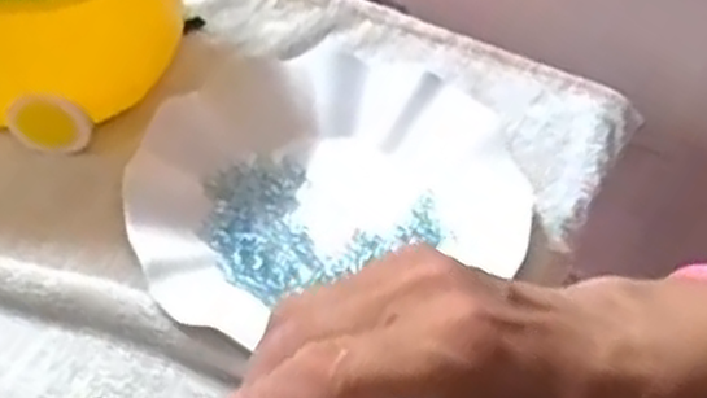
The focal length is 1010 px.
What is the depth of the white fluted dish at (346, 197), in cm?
47.6
